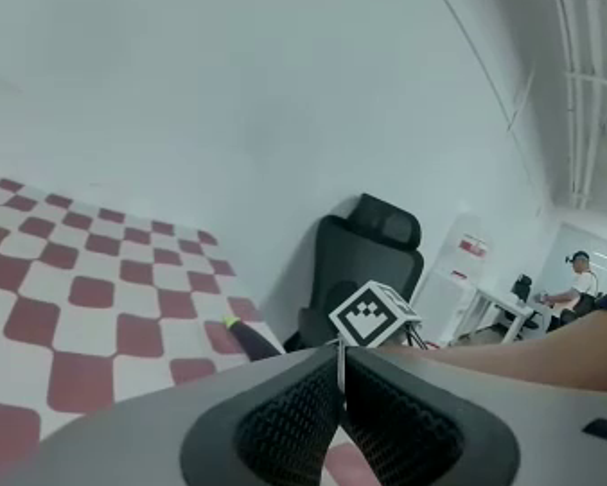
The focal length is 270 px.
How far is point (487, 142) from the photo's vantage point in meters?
1.51

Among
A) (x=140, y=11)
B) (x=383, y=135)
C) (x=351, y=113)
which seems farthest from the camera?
(x=383, y=135)

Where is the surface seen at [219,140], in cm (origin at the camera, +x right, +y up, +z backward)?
(-25.0, 29.4, -75.2)

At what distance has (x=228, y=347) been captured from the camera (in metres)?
0.43

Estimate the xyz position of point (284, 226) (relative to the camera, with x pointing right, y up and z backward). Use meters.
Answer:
(-0.070, 0.058, -0.993)

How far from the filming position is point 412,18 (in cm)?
84.9

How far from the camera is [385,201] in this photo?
1.21 meters

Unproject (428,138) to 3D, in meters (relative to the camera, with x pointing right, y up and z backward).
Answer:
(0.618, 0.516, -1.193)

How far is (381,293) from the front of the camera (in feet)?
0.95

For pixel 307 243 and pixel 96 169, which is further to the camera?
pixel 307 243

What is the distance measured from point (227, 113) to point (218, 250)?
395mm

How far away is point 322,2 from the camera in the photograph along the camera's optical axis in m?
0.68

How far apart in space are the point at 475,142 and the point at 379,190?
883mm

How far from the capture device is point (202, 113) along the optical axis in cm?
69.3

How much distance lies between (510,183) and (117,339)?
9.074 feet

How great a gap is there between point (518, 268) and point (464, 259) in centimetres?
274.6

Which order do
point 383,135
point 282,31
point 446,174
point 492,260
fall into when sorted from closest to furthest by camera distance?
point 282,31 < point 383,135 < point 446,174 < point 492,260

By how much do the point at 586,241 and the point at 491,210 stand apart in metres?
3.25

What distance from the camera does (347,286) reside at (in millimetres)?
1045

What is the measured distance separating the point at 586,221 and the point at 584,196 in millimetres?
774

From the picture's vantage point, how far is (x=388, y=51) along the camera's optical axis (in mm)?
875

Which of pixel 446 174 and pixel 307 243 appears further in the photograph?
pixel 446 174

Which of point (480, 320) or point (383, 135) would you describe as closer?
point (383, 135)
